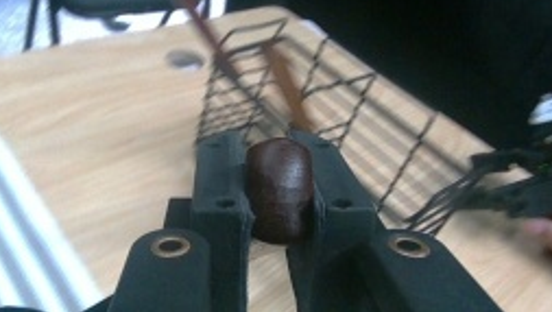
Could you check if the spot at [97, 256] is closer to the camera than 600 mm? yes
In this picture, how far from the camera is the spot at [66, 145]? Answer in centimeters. 42.7 cm
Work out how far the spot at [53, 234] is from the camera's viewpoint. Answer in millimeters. 352 mm
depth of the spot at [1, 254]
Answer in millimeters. 327 mm
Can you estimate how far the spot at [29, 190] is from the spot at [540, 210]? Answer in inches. 17.8 in
